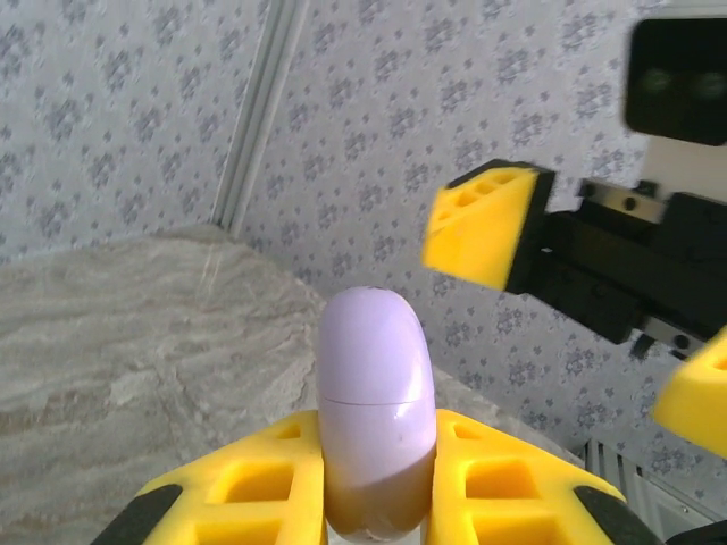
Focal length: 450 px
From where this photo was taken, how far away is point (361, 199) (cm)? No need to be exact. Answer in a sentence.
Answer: The range from the camera to point (361, 199) is 74 centimeters.
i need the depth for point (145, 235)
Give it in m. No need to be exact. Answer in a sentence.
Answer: In camera coordinates, point (145, 235) has a depth of 0.69 meters.
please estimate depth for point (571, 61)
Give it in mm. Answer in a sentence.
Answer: From where the picture was taken, point (571, 61) is about 578 millimeters away.
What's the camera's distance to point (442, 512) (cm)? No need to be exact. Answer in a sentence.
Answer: Point (442, 512) is at a depth of 6 centimeters.
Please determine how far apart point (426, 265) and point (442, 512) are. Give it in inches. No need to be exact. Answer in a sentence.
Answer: The direct distance between point (426, 265) and point (442, 512) works out to 5 inches.
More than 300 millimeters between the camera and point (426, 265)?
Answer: nope
